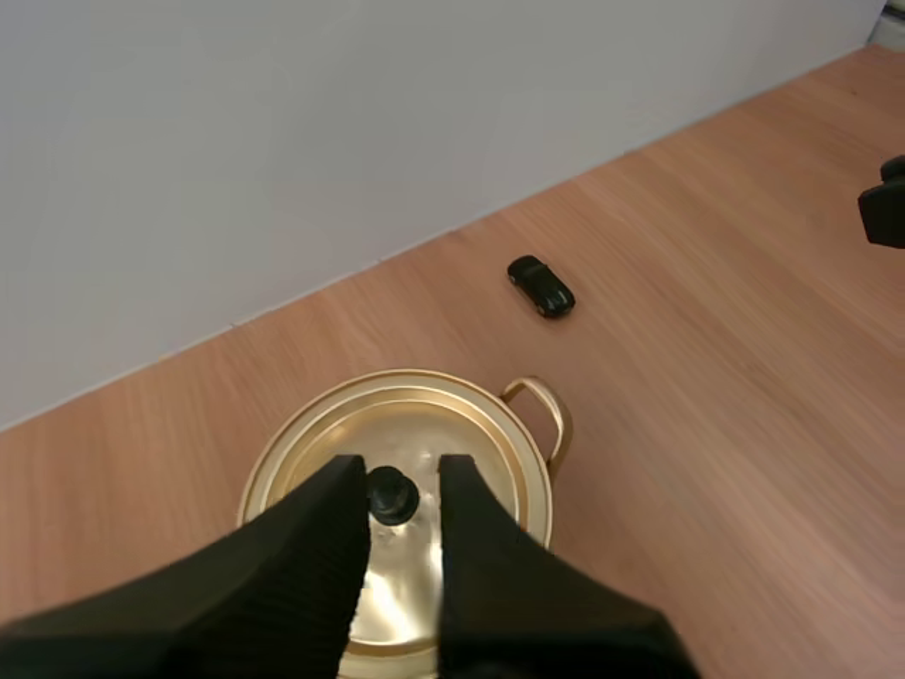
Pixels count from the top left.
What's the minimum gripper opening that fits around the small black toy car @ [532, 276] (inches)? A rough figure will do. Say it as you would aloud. one inch
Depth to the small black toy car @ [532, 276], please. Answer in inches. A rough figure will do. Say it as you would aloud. eighteen inches
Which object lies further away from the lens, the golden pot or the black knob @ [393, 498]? the golden pot
